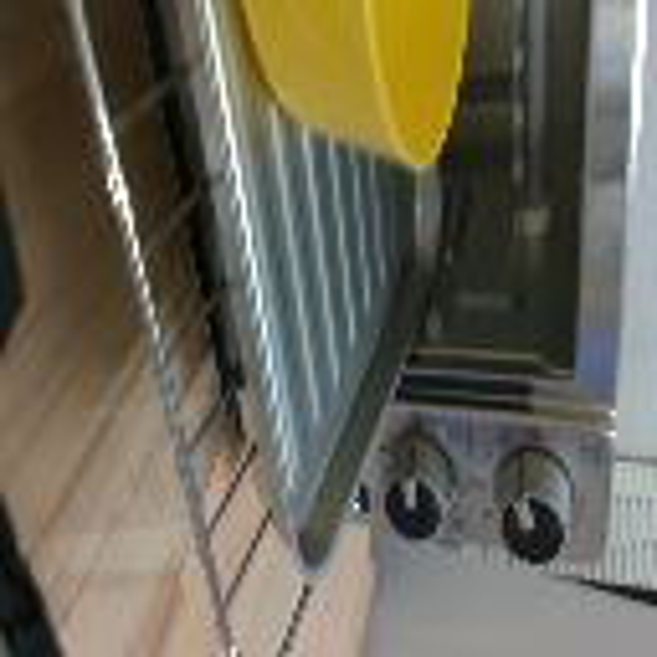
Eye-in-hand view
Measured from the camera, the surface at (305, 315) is 0.24 metres away.
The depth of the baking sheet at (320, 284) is 0.25 metres.
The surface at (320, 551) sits 0.25 metres from the camera.
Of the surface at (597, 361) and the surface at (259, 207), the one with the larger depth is the surface at (597, 361).
